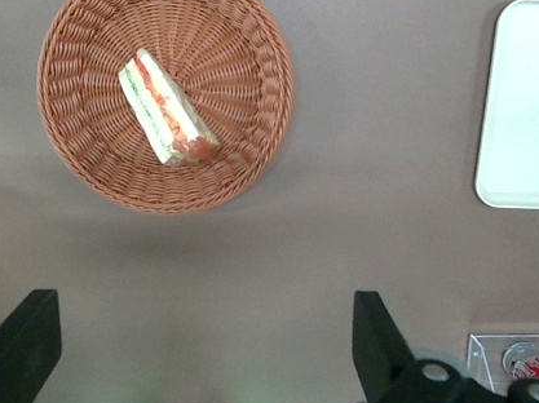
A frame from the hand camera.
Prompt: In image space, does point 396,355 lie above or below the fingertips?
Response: below

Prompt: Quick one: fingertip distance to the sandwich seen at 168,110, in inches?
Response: 15.1

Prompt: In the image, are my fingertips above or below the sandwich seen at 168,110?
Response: below

